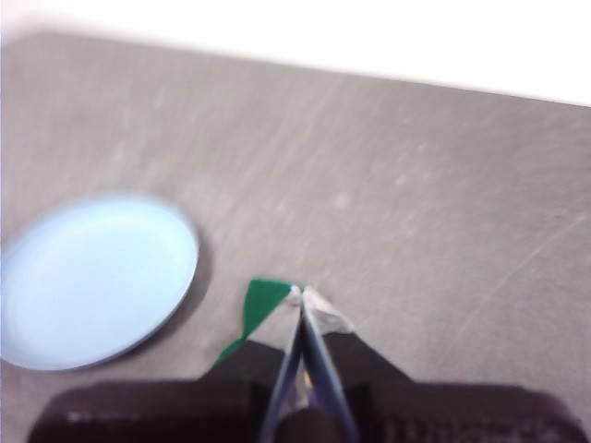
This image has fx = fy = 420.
[request] What's the additional depth of the spot at pixel (228, 101) compared with the spot at pixel (509, 272) in centimeters? A rough figure will do. Write numbers in words.
[reply] Twenty-four centimetres.
[request] How much is the distance from the sponge at pixel (260, 305) to the spot at pixel (212, 42) in centimeters? A rough figure will do. Write numbers in words.
[reply] Sixty-three centimetres.
[request] Need the camera-distance difference: the spot at pixel (2, 208) minus the spot at pixel (496, 284). Report lengths in centimeters. A rough figure will do. Write numbers in words.
[reply] Eight centimetres.
[request] Tell me the distance from the viewpoint to the plate at pixel (93, 278). Report lengths in centimeters. A rough figure will do. Write numbers in words.
[reply] Forty-two centimetres.
[request] Does the sponge at pixel (260, 305) lie farther from the camera than the spot at pixel (261, 47)? Yes or no?
[reply] No.
[request] Could you estimate how far the spot at pixel (212, 42) is from the camera in centimeters? A rough figure will do. Write numbers in words.
[reply] Eighty-one centimetres.
[request] Tell me the distance from the camera to the spot at pixel (528, 41). Report lengths in centimeters. A rough figure will do. Write numbers in words.
[reply] Sixty-three centimetres.
[request] Kindly provide the distance between the plate at pixel (93, 278) and the spot at pixel (261, 47). Report lengths in centimeters. A rough figure will do. Write numbers in words.
[reply] Fifty-five centimetres.
